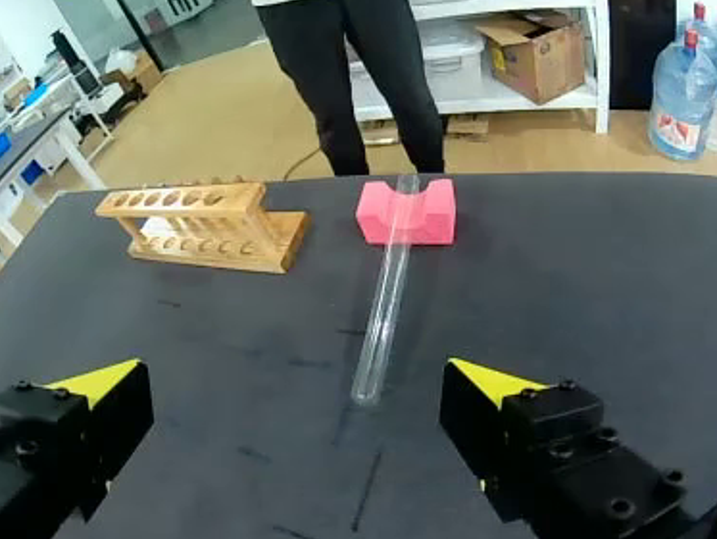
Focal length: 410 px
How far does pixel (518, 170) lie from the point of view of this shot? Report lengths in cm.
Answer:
about 139.3 cm
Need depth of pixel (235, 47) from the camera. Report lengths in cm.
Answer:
about 337.4 cm
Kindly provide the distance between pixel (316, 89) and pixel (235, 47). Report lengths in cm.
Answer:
about 316.3 cm
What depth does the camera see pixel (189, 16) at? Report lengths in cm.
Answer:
about 315.4 cm
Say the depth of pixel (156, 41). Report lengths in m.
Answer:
about 3.439 m
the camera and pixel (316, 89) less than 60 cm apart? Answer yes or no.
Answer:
no
